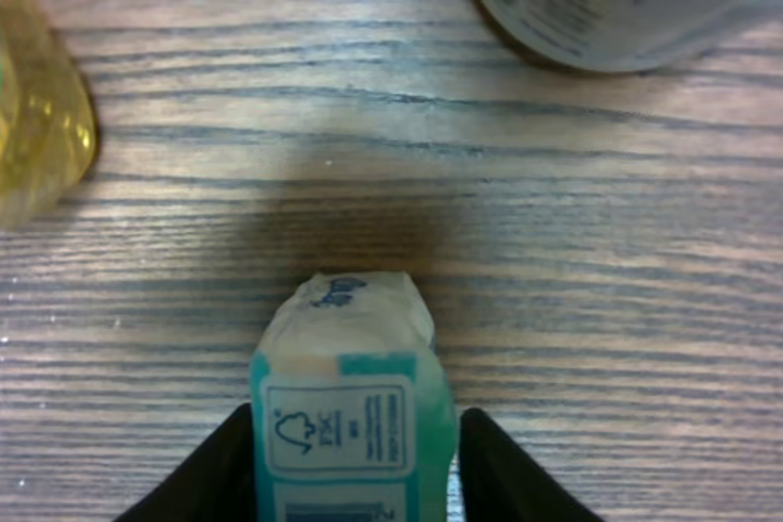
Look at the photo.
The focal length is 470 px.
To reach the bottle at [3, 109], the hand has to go left.
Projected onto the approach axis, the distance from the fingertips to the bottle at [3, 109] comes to 1.0 centimeters.
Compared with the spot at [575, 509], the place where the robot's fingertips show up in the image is higher.
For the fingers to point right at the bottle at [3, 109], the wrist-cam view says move up.
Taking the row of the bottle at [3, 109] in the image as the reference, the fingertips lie below it.
